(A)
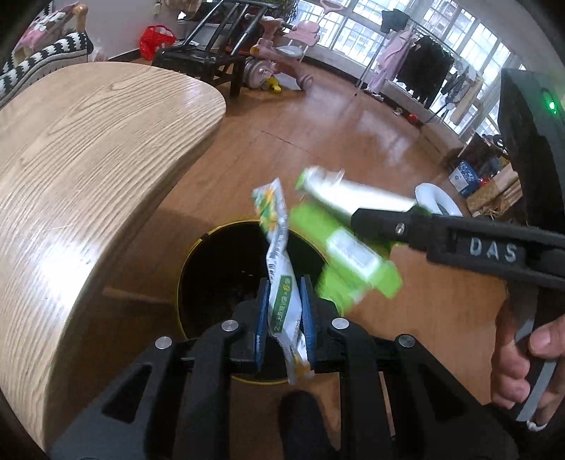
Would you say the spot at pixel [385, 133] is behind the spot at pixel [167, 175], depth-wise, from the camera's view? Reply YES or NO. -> YES.
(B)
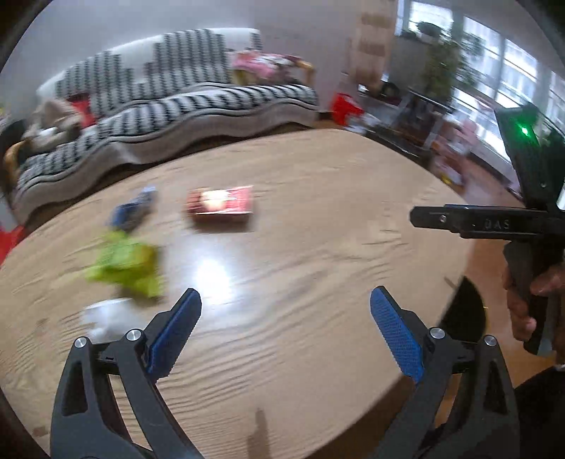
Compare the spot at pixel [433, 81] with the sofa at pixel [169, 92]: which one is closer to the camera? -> The sofa at pixel [169, 92].
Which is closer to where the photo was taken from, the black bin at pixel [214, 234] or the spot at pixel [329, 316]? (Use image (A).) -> The spot at pixel [329, 316].
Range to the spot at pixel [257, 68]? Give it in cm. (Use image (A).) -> 107.3 cm.
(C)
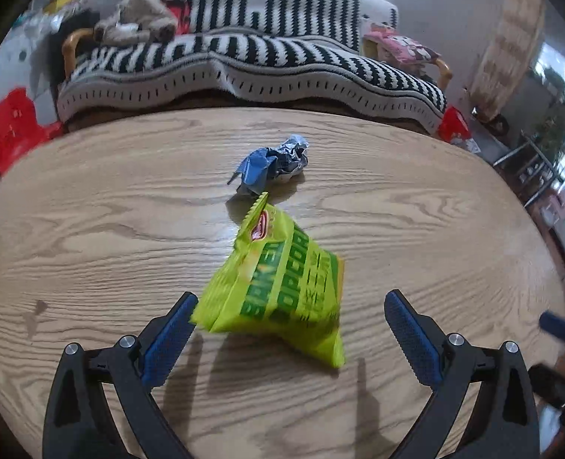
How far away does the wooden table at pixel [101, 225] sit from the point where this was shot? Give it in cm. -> 15.2 cm.
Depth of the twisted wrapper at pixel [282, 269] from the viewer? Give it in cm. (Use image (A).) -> 10.5 cm.
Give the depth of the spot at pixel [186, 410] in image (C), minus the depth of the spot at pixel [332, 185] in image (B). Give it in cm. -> -28.9 cm.
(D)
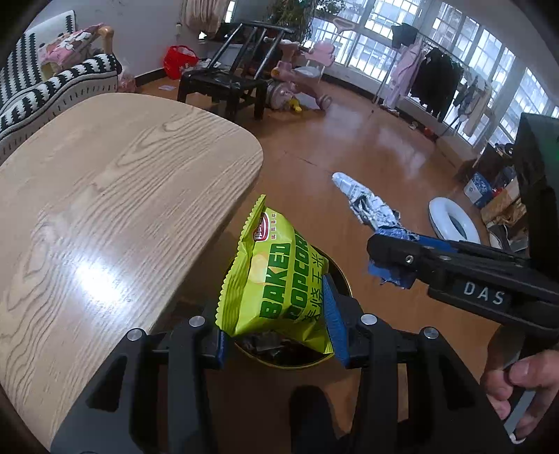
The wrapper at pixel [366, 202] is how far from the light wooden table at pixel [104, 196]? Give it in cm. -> 24.9 cm.
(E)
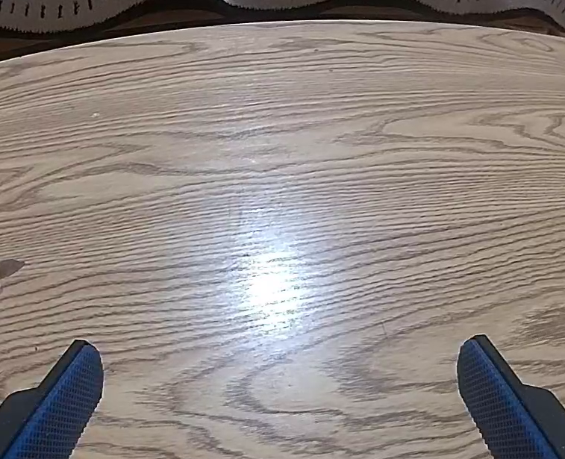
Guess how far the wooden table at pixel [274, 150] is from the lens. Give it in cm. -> 30.8 cm.
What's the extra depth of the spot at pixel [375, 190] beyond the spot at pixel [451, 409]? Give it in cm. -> 9.3 cm.
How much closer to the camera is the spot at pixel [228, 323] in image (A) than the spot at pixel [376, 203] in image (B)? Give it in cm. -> 27.9 cm.
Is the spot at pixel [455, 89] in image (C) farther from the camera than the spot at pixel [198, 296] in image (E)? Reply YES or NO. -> YES.
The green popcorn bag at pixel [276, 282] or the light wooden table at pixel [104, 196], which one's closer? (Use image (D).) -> The green popcorn bag.
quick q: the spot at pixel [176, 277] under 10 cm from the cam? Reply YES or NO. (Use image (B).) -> NO.
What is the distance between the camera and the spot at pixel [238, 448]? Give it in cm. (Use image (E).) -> 18.1 cm.
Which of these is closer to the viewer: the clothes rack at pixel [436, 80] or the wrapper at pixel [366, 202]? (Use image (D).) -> The wrapper.
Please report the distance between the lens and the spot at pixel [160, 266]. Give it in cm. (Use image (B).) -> 23.6 cm.
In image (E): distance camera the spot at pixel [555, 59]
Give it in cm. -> 45.4 cm.
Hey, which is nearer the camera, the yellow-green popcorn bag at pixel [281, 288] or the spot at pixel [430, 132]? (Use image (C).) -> The yellow-green popcorn bag at pixel [281, 288].
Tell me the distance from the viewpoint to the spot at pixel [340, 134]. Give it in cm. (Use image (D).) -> 137.0 cm.
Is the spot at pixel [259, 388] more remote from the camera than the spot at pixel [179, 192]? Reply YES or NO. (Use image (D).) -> YES.
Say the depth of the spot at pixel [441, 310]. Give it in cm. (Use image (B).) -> 20.7 cm.
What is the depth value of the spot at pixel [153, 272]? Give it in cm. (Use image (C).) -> 14.0 cm.
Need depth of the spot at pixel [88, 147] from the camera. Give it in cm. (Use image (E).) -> 30.3 cm.
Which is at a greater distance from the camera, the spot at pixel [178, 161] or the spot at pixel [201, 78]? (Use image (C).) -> The spot at pixel [201, 78].
